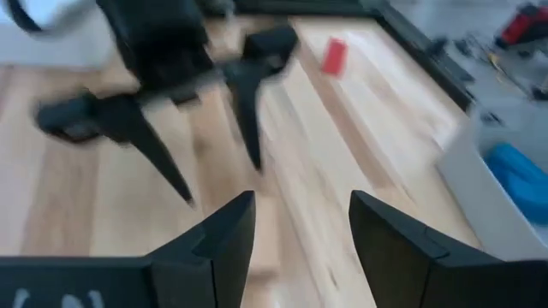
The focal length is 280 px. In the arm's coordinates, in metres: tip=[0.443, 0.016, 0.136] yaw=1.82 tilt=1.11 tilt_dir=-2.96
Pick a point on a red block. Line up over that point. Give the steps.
Red block: pixel (337, 48)
Spot straight below the gripper: (267, 303)
Gap right in the image: about 0.095 m
Gap up in the image: about 0.352 m
Image right, in the arm's axes = (cos(yaw), sin(yaw)) = (cos(1.82), sin(1.82)) = (-0.247, 0.969)
Image up, in the arm's axes = (-sin(yaw), cos(yaw)) = (-0.969, -0.247)
Move = gap right * image right + gap up * image up = 0.095 * (-0.247, 0.969) + 0.352 * (-0.969, -0.247) = (-0.365, 0.005) m
Target = tip + move = (0.443, 0.016) + (-0.365, 0.005) = (0.078, 0.021) m
Distance to move = sqrt((-0.365)^2 + 0.005^2) = 0.365 m
Lined up to begin with (within 0.02 m)? 0.365 >= 0.02, so no
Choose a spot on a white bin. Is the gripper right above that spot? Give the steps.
White bin: pixel (512, 238)
Spot straight below the gripper: (267, 303)
Gap right in the image: about 0.212 m
Gap up in the image: about 0.052 m
Image right, in the arm's axes = (cos(yaw), sin(yaw)) = (cos(1.82), sin(1.82)) = (-0.247, 0.969)
Image up, in the arm's axes = (-sin(yaw), cos(yaw)) = (-0.969, -0.247)
Move = gap right * image right + gap up * image up = 0.212 * (-0.247, 0.969) + 0.052 * (-0.969, -0.247) = (-0.103, 0.193) m
Target = tip + move = (0.443, 0.016) + (-0.103, 0.193) = (0.340, 0.209) m
Distance to move = sqrt((-0.103)^2 + 0.193^2) = 0.219 m
Lined up (within 0.02 m)? 0.219 >= 0.02, so no
